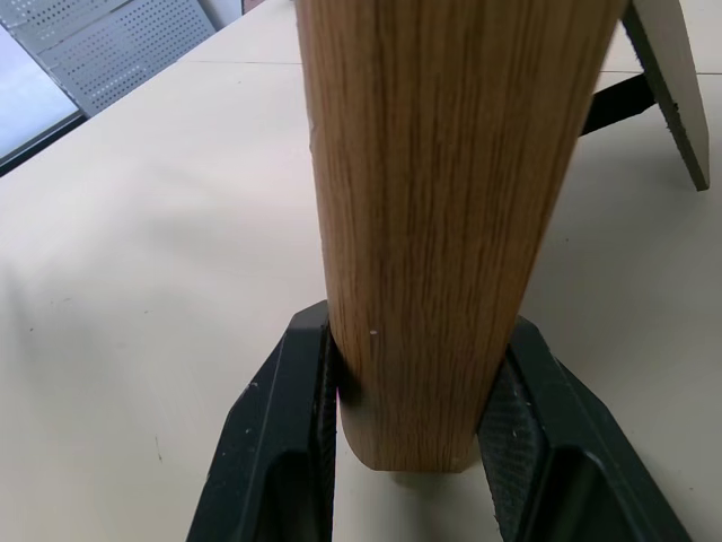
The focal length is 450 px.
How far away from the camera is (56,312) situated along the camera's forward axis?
221 millimetres

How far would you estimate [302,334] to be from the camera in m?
0.072

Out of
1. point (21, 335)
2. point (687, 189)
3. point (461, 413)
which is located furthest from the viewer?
point (21, 335)

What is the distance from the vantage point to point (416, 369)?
6.9 centimetres

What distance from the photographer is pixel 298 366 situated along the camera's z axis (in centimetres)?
6.6

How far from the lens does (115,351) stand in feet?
0.586

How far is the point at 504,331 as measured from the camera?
0.064m

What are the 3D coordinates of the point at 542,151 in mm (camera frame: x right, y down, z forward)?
(22, -14, 52)

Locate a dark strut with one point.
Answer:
[615,102]

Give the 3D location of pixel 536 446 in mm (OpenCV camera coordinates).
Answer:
(24, 23, 59)

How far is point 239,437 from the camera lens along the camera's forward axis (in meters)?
0.061

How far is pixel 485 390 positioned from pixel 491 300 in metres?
0.019

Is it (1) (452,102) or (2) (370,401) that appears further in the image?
(2) (370,401)

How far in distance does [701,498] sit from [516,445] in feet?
0.142

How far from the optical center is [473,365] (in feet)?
0.222

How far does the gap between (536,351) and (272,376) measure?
0.040 metres

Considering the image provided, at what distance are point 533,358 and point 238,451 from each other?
1.75 inches

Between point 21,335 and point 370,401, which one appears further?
point 21,335
